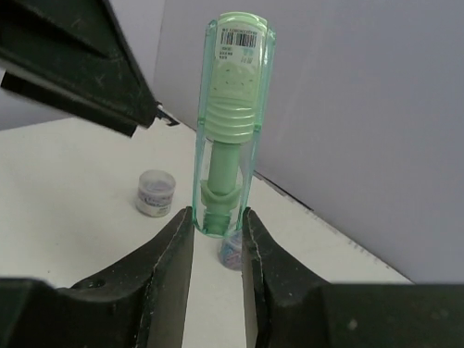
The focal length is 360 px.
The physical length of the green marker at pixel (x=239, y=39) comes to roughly nine centimetres.
